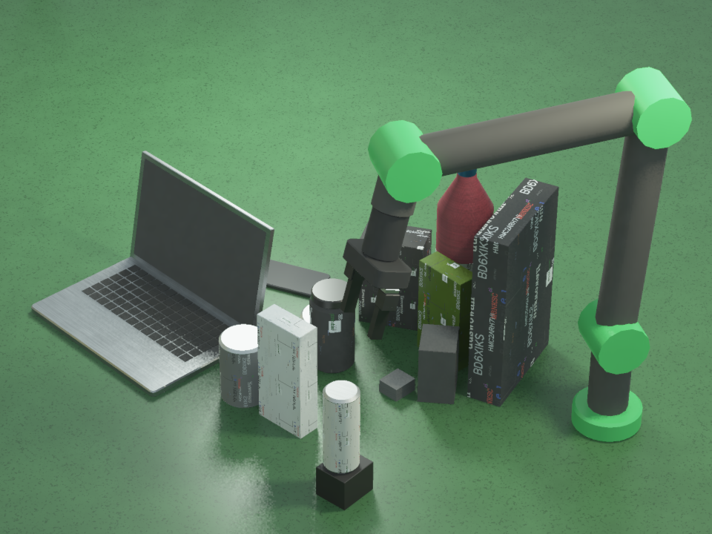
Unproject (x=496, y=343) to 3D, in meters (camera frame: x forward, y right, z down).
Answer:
(3.378, 0.211, 0.114)

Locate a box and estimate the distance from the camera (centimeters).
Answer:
(345, 483), 321.2 centimeters

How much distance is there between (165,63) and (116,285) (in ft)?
2.509

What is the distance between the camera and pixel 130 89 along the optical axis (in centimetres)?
423.5

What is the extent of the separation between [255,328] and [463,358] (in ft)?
1.106

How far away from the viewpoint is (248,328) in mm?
3418

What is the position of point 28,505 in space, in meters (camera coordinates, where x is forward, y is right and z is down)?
(3.246, -0.473, 0.344)

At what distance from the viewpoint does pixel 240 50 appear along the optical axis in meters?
4.362

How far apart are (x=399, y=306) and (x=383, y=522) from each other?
1.561 ft

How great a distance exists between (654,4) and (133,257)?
1348 millimetres

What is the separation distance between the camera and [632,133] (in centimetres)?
309.7

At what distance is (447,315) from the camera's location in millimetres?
3474

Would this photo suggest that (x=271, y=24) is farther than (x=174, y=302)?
Yes

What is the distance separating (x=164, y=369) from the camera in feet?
11.467

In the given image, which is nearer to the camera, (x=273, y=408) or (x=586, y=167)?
(x=273, y=408)

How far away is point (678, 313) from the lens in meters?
3.647

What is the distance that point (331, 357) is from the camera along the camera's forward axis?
11.429ft

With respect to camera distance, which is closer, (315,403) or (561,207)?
(315,403)
